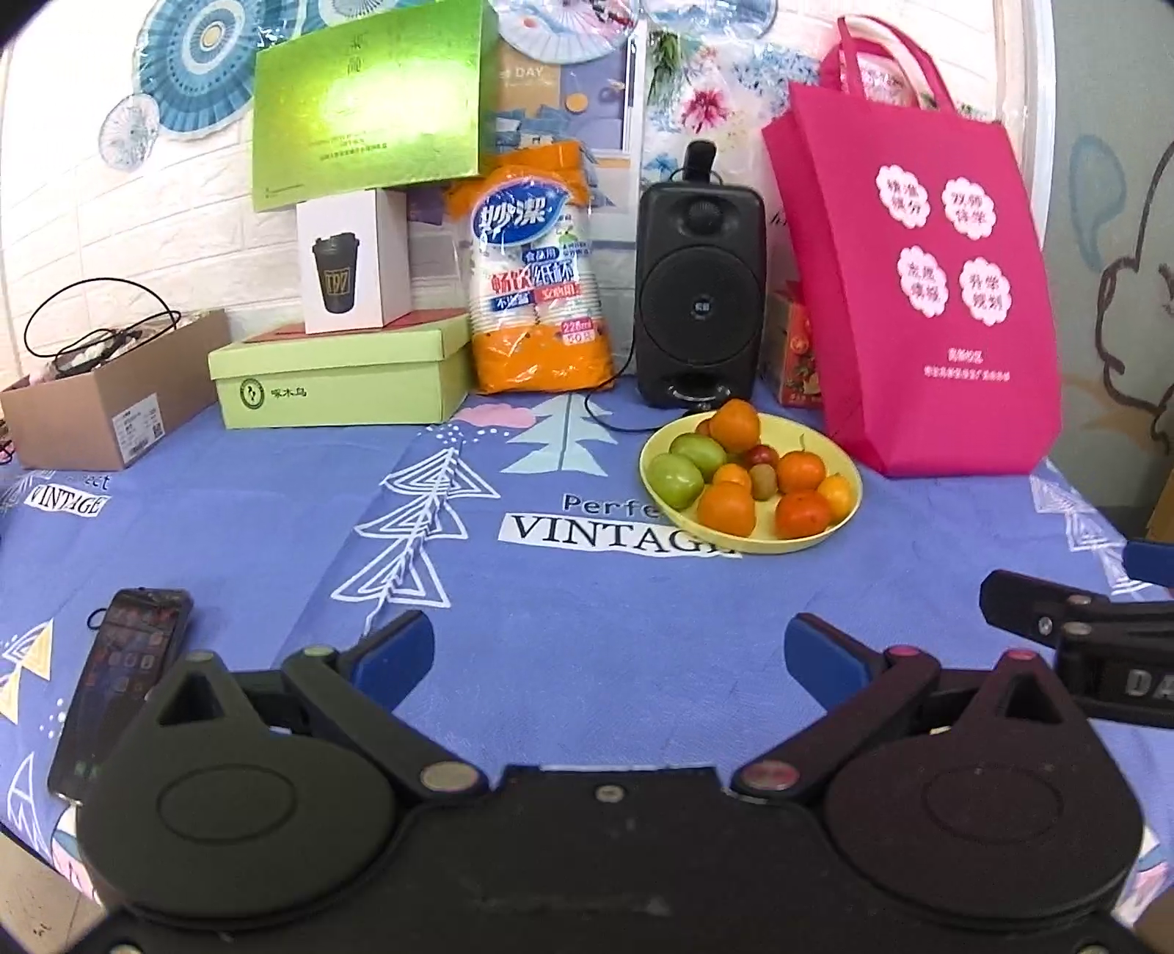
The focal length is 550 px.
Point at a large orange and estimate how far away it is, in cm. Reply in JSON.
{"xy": [727, 505], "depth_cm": 37.2}
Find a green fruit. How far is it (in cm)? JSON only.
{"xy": [674, 478], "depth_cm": 40.3}
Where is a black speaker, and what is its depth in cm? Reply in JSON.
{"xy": [698, 233], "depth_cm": 47.7}
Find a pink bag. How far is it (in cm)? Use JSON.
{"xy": [919, 260], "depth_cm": 44.7}
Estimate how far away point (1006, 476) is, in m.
0.462
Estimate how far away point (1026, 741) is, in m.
0.052
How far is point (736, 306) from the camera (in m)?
0.499
